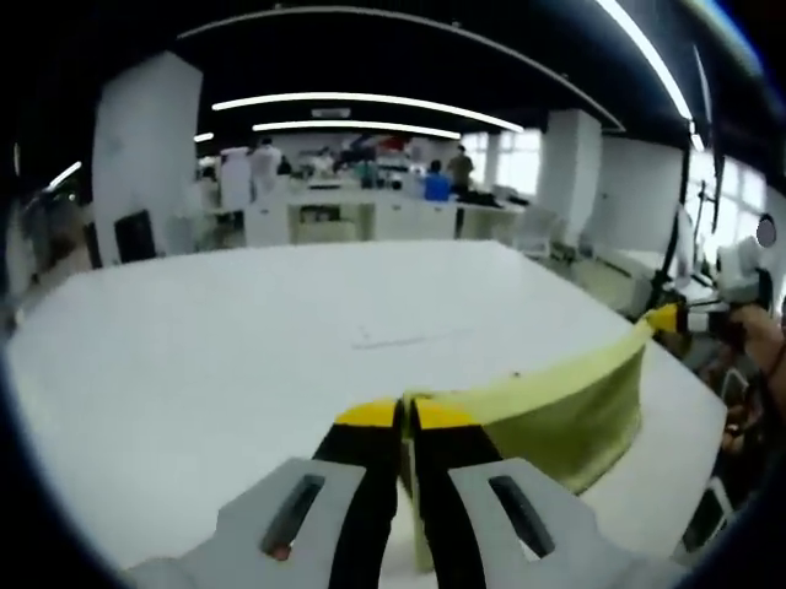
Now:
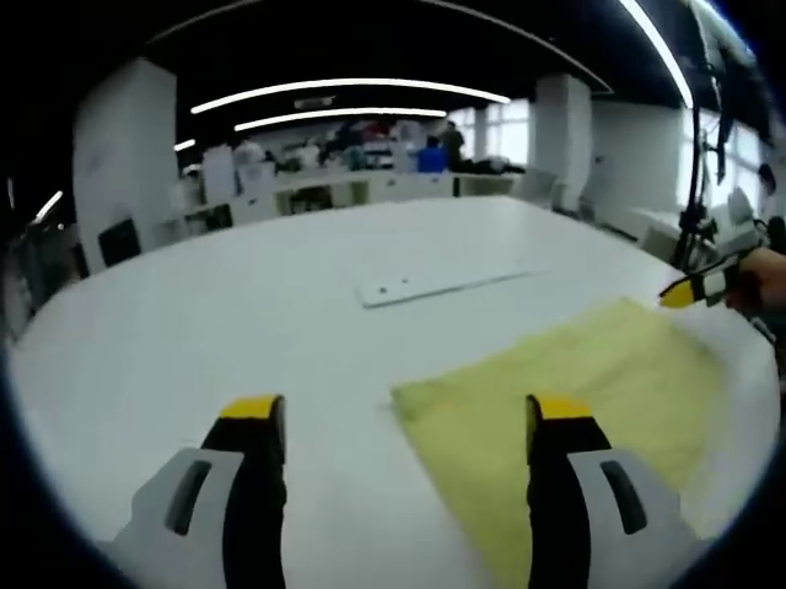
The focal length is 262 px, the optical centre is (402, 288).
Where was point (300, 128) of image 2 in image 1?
[316, 134]
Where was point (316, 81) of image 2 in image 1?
[334, 93]
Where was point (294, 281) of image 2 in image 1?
[303, 316]
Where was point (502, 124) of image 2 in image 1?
[513, 152]
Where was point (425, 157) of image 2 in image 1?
[432, 185]
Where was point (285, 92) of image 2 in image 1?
[304, 101]
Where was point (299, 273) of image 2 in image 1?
[307, 309]
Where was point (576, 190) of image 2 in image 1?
[577, 227]
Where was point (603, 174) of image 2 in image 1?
[607, 212]
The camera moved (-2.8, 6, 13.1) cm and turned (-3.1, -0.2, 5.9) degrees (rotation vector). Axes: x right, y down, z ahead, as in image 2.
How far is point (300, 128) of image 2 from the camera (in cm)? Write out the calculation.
Match in image 1: (316, 134)
Lens distortion: too large to triangulate
Depth ≈ 483.1 cm
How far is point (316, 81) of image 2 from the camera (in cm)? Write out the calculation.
Match in image 1: (334, 93)
Lens distortion: too large to triangulate
Depth ≈ 341.8 cm
